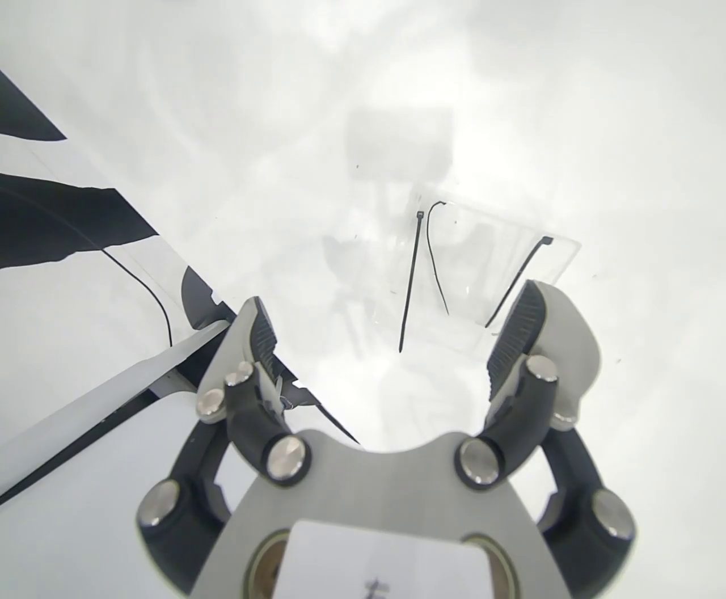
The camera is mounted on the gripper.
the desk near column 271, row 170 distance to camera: 0.186 m.
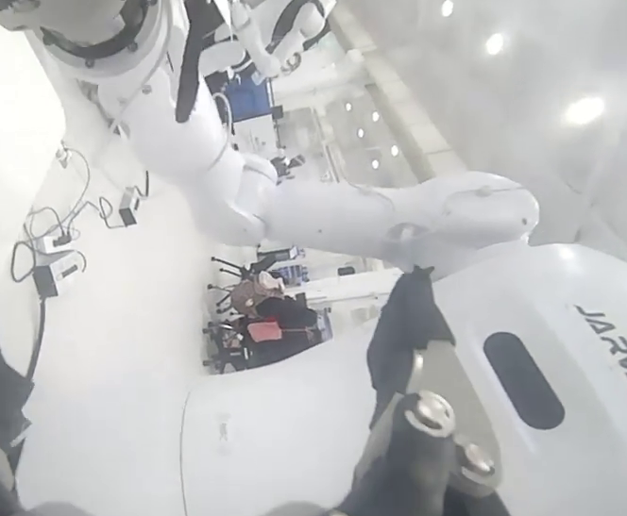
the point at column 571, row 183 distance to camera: 5.303 m.
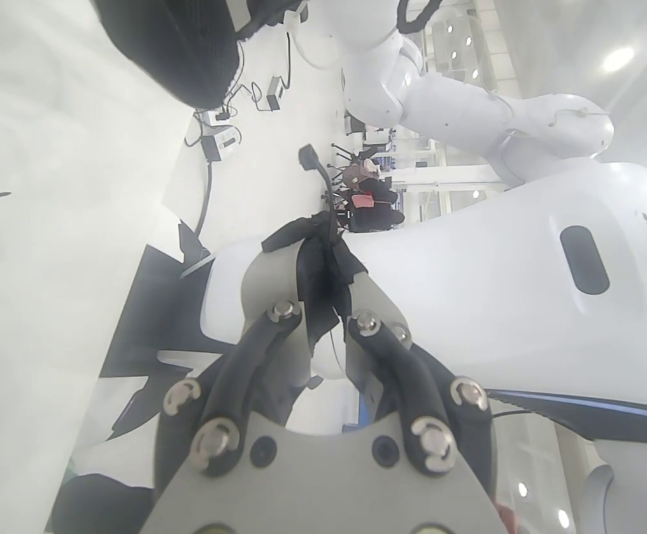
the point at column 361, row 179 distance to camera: 3.940 m.
